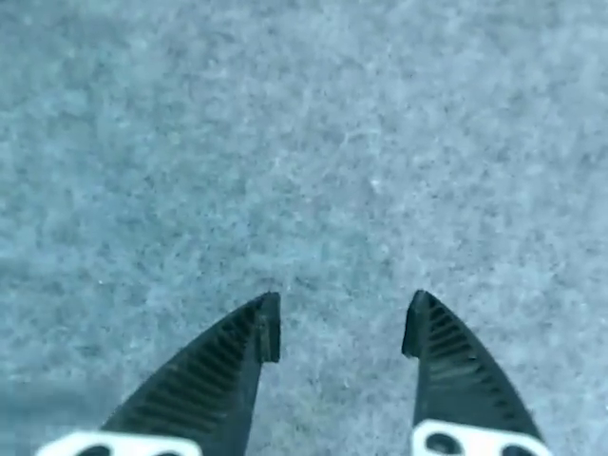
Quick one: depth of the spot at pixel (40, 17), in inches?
4.9 inches.
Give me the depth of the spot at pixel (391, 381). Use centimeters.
I'd say 13.2 centimeters.
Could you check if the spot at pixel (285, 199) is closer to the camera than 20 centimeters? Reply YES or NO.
YES
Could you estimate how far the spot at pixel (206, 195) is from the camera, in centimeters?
12.8 centimeters, roughly.
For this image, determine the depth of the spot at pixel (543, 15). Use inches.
5.1 inches or so.
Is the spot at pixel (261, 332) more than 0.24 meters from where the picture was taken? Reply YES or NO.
NO
